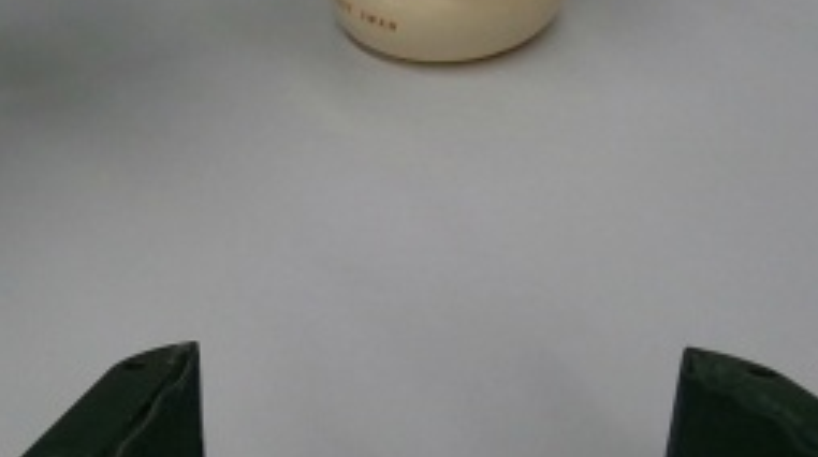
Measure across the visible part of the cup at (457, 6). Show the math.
True size ≈ 9.2 cm
Edges: (336, 6), (558, 6)
Apparent size = 558 - 336 = 222 px
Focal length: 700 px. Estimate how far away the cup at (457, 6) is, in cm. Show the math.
Depth = focal length · true size / apparent size = 700 · 9.2 / 222 = 29.0 cm
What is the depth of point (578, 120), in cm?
26.5
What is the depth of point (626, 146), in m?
0.25
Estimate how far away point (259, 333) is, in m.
0.21
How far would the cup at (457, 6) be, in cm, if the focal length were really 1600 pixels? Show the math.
Depth = focal length · true size / apparent size = 1600 · 9.2 / 222 = 66.3 cm
